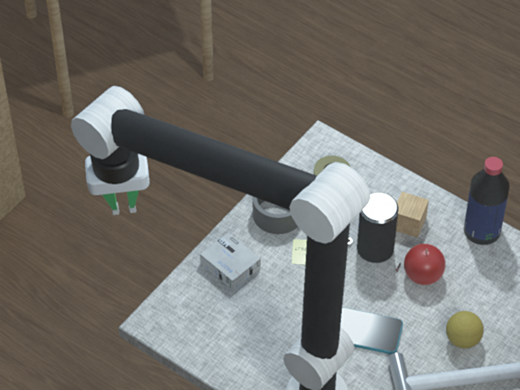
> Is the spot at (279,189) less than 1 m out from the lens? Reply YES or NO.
NO
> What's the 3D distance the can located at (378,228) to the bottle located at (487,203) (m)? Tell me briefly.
0.19 m
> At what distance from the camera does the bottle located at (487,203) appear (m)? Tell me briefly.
The camera is 2.74 m from the bottle located at (487,203).
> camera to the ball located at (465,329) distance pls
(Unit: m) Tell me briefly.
Close to 2.65 m.
